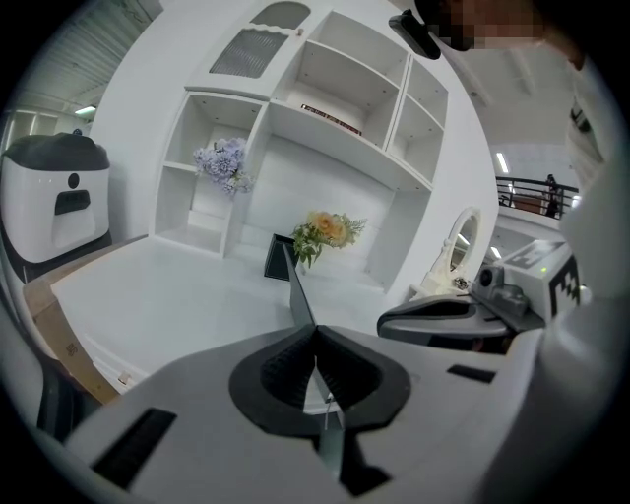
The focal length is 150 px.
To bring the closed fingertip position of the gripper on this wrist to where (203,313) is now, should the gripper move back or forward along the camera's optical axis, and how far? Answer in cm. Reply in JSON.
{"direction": "forward", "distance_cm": 12.0}

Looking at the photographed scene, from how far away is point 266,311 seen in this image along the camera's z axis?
30.5 centimetres

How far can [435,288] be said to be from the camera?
952 millimetres

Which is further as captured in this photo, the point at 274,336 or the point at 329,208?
the point at 329,208

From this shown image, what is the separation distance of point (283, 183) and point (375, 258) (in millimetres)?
612

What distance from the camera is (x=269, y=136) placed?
50.3 cm

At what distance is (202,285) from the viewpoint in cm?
29.4

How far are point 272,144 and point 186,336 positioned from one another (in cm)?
72.1

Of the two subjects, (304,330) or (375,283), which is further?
(375,283)

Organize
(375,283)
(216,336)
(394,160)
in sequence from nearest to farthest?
(216,336) < (394,160) < (375,283)

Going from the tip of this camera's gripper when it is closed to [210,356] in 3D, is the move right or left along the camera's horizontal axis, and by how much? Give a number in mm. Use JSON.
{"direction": "left", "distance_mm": 55}

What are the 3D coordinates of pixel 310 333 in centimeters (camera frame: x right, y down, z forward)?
(-0.1, 5.7, 9.6)

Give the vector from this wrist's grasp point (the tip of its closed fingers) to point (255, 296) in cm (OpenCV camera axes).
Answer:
(-14.6, 5.6, 22.7)

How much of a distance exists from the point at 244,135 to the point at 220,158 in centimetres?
37.4

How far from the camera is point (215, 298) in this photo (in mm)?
277

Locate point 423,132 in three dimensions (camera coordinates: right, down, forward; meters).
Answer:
(0.554, -0.595, 0.517)

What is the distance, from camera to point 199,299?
0.255m

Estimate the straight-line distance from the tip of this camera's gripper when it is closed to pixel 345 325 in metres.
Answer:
0.278

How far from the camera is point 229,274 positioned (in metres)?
0.382

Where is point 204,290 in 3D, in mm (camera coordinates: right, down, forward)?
(-241, 88, 283)

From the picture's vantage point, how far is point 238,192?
16.14 inches

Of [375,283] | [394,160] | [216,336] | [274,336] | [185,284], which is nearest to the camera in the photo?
[274,336]

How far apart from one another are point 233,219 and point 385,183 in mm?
735

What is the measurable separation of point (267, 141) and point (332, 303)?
65.9 cm

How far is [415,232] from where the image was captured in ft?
1.874

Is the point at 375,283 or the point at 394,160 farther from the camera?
the point at 375,283

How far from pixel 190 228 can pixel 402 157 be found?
1.124 metres
